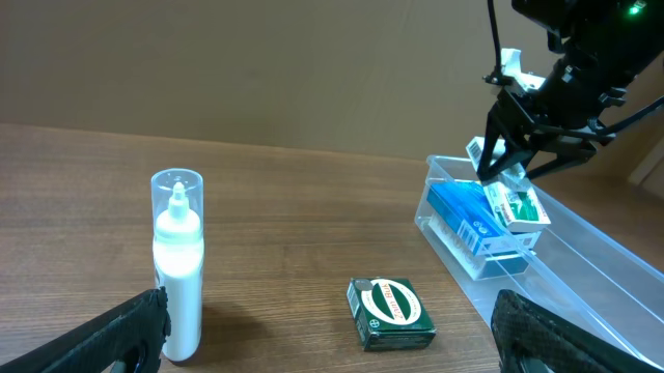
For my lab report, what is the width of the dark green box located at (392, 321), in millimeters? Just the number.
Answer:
65
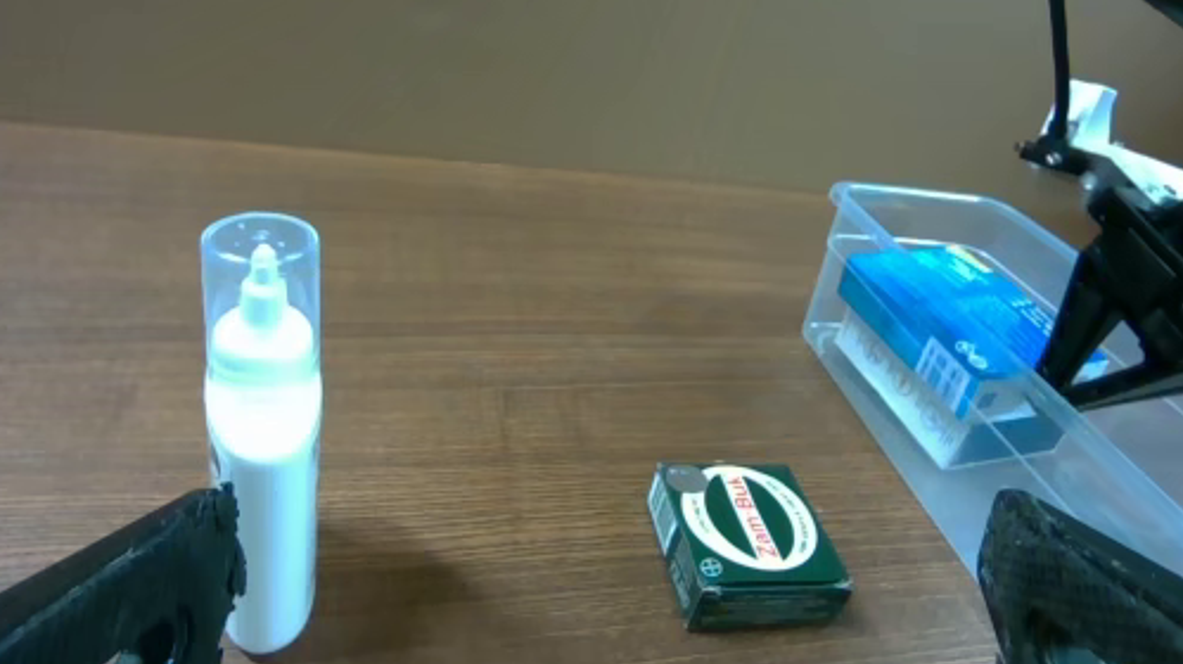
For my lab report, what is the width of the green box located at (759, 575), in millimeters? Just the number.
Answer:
65
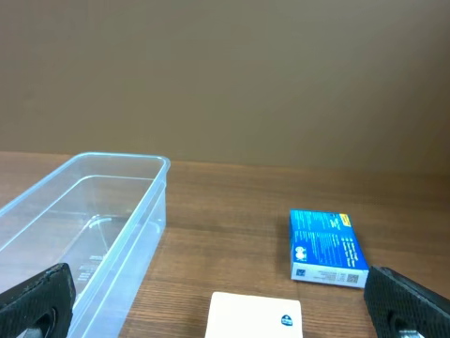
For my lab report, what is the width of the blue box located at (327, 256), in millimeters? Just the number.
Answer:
80
